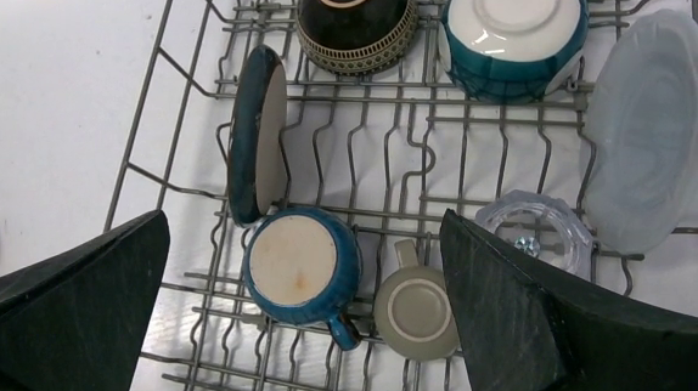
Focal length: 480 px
**Is a finger opening of 1 in wide enough for the blue cup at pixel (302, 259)? (yes/no)**
No.

**Down or up in the picture: which way must the blue cup go to end up at the dish rack at pixel (386, 149)?**
up

